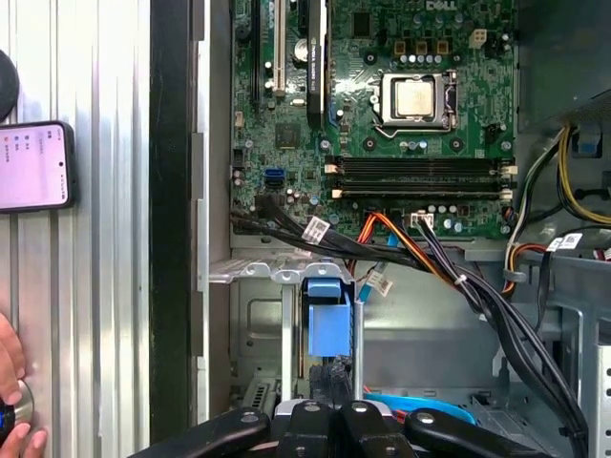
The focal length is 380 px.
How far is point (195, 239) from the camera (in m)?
0.179
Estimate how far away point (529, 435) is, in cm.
28.6
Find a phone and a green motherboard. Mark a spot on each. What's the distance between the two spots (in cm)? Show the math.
Phone: pixel (36, 150), depth ≈ 34.0 cm
Green motherboard: pixel (404, 134), depth ≈ 32.7 cm
Gap in the image plane ≈ 33.0 cm
Depth gap = 34.0 - 32.7 = 1.3 cm
Distance = √(gap in the image plane² + depth gap²) = √(33.0² + 1.3²) = 33.0 cm
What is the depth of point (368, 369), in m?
0.349
